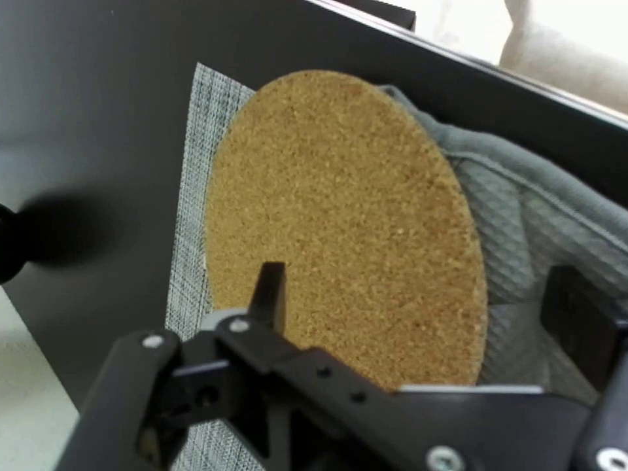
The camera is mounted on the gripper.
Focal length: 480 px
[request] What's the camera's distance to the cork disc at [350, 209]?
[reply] 0.183 metres
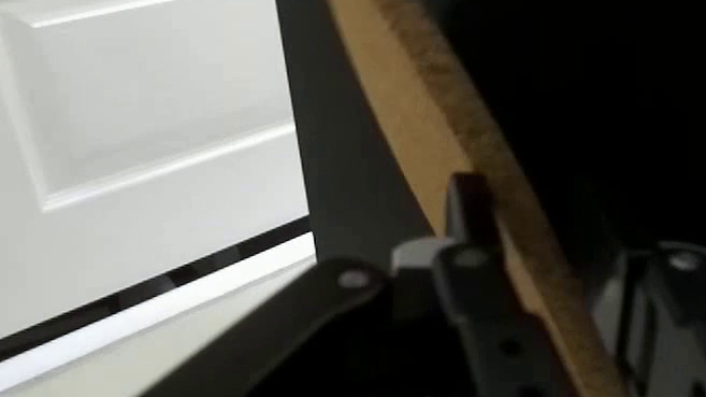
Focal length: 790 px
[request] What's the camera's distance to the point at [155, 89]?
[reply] 0.786 metres
